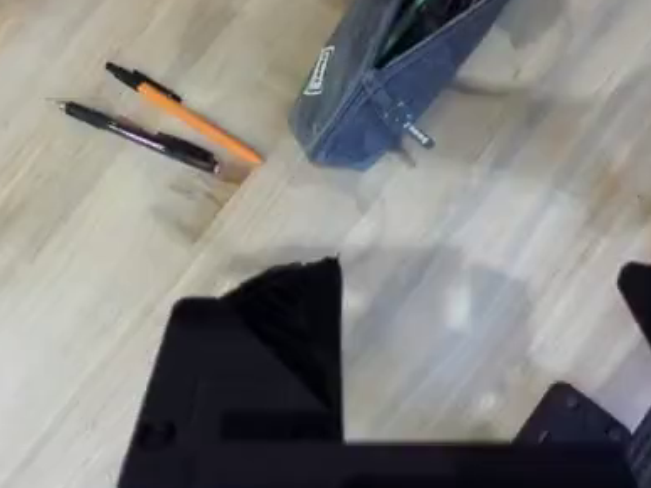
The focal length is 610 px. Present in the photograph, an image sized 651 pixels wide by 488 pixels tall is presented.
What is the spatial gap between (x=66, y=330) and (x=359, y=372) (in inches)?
8.92

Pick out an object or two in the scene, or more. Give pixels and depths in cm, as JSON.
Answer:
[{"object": "orange pen", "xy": [189, 118], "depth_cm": 48.3}, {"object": "bag", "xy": [397, 71], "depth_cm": 40.0}, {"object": "desk", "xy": [517, 239], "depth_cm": 48.0}, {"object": "black pen", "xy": [138, 133], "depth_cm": 48.4}]

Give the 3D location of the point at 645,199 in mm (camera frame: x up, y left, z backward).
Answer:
(36, -256, -482)

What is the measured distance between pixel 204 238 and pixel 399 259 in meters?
0.154

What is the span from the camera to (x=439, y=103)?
0.490 m

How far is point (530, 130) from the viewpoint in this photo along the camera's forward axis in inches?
19.20

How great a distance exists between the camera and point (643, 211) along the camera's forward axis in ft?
1.580

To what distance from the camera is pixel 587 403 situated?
0.458 meters

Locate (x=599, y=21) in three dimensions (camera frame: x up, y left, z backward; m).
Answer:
(0.184, -0.227, -0.495)

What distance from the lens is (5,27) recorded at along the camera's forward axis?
1.632ft

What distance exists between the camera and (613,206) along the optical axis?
48.2cm

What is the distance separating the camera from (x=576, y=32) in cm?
49.4

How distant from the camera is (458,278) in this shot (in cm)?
47.8

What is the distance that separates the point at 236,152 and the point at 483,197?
7.83 inches

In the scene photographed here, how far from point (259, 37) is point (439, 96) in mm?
154
